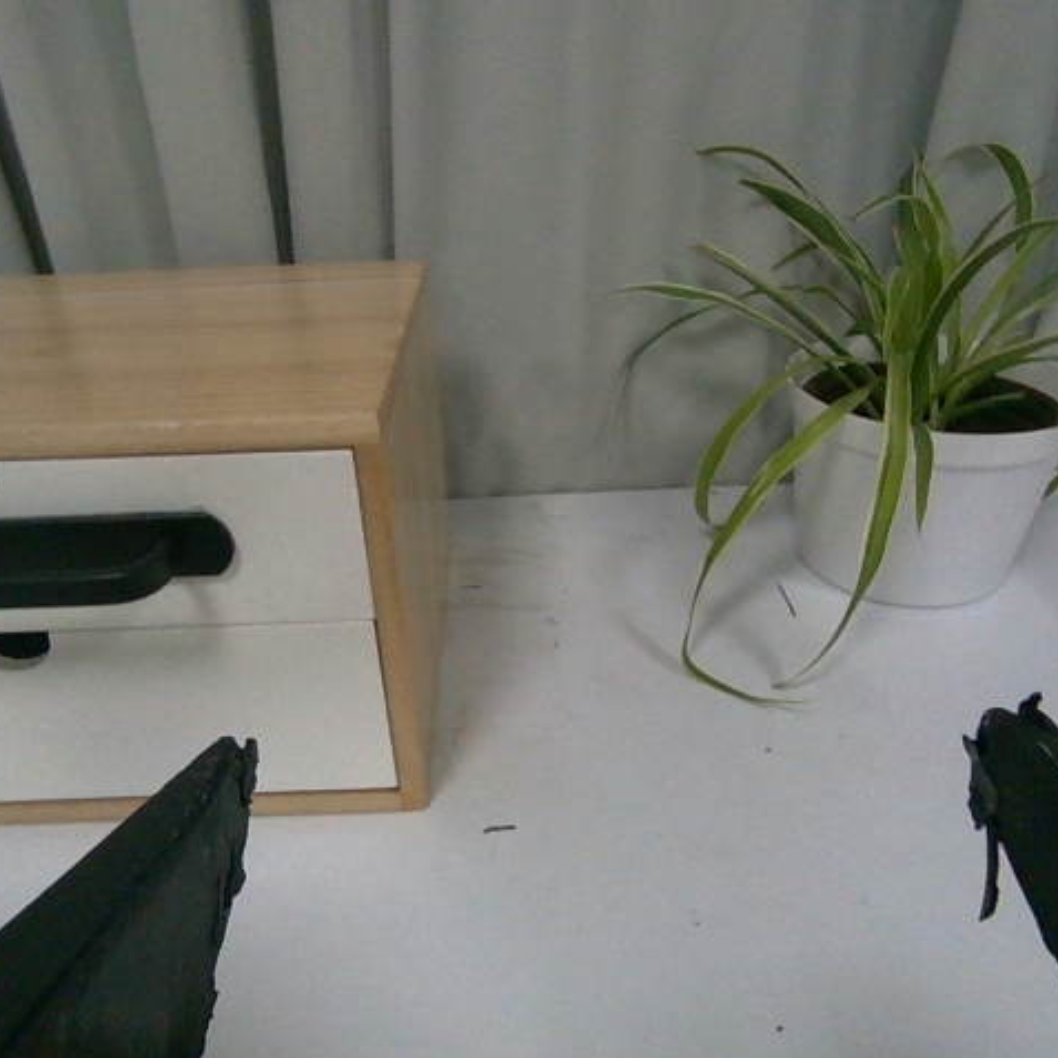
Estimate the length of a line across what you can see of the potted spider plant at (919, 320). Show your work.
Real size ≈ 29.5 cm
Opposite edges: (915, 158), (926, 604)
Apparent size = √((926 − 915)² + (604 − 158)²) = 446 px
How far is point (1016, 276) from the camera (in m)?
0.538
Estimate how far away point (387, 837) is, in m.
0.428
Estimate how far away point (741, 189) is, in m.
0.601
